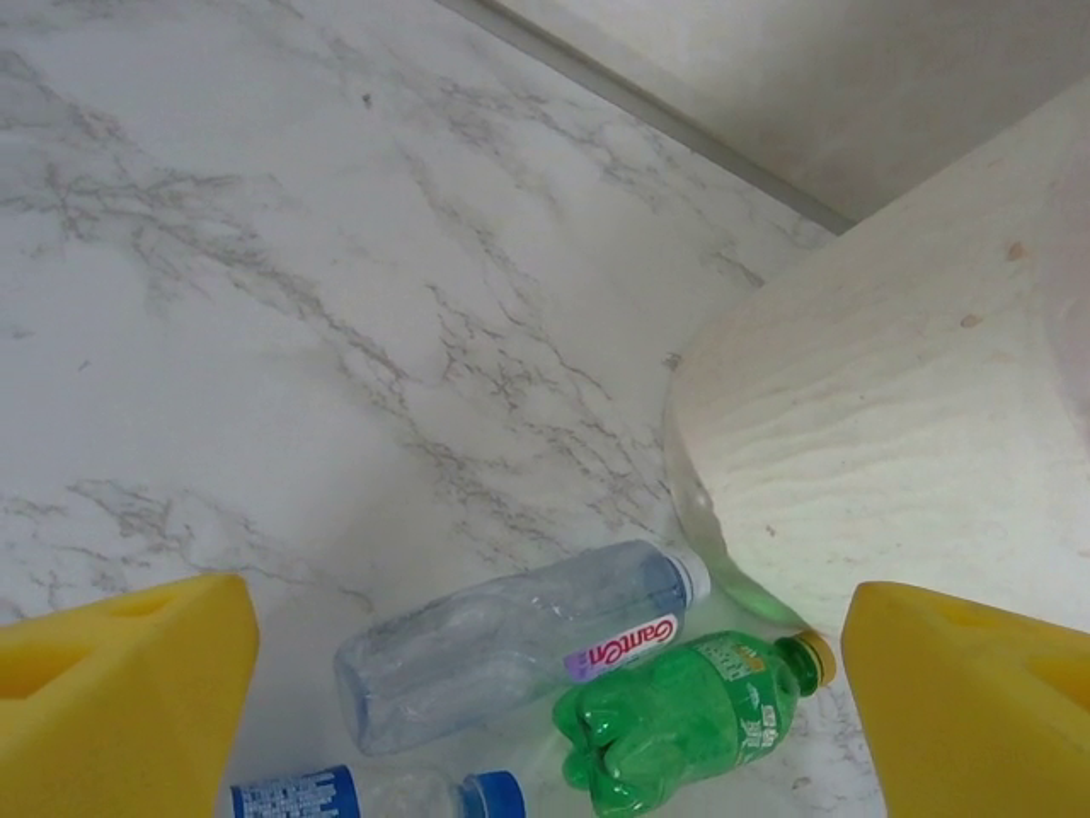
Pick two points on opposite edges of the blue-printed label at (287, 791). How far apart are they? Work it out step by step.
Real size ~ 4.3 cm
Edges: (232, 791), (355, 791)
Size in the image = 355 - 232 = 123 px
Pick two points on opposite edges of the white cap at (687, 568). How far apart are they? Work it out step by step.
Real size ~ 3.0 cm
Edges: (676, 545), (702, 599)
Size in the image = sqrt((702 - 676)**2 + (599 - 545)**2) = 60 px
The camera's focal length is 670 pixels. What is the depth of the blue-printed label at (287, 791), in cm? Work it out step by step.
Depth = focal length * real size / size in the image = 670 * 4.3 / 123 = 23.4 cm
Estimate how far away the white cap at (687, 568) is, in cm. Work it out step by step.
Depth = focal length * real size / size in the image = 670 * 3.0 / 60 = 33.5 cm
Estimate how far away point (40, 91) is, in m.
0.296
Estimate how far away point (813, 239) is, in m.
0.511
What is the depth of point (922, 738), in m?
0.076
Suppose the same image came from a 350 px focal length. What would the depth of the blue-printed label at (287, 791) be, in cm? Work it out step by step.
Depth = focal length * real size / size in the image = 350 * 4.3 / 123 = 12.2 cm
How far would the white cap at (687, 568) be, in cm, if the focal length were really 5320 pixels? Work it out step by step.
Depth = focal length * real size / size in the image = 5320 * 3.0 / 60 = 266.0 cm
